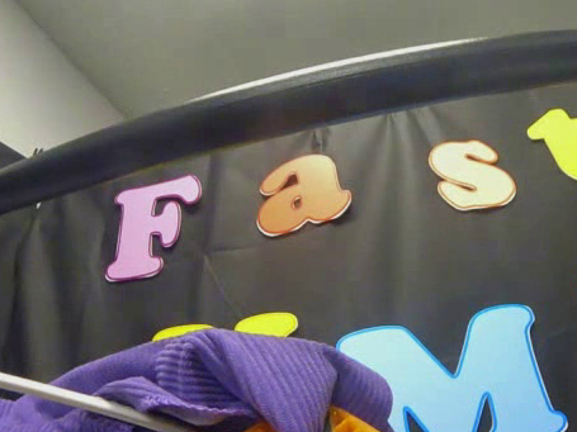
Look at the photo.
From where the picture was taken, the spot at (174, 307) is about 2.7 ft away.
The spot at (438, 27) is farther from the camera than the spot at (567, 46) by 5.9 ft.
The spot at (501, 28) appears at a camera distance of 6.0 ft.
